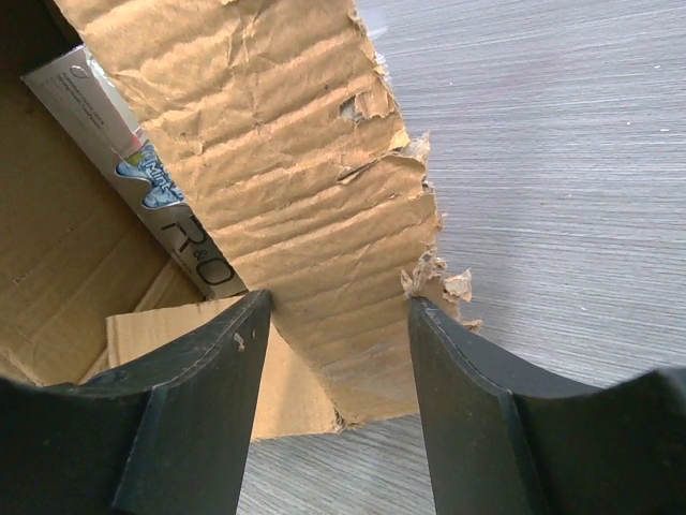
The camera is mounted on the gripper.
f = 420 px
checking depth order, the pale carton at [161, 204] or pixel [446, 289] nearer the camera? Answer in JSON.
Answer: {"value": "pixel [446, 289]"}
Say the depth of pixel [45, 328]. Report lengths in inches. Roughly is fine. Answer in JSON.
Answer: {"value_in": 8}
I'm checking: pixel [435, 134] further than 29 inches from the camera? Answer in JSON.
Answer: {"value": false}
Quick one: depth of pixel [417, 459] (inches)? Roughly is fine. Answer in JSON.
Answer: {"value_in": 9}
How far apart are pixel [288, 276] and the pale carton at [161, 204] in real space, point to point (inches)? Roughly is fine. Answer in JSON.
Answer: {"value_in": 6}
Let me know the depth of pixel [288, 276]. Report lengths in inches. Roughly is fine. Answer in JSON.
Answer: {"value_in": 6}
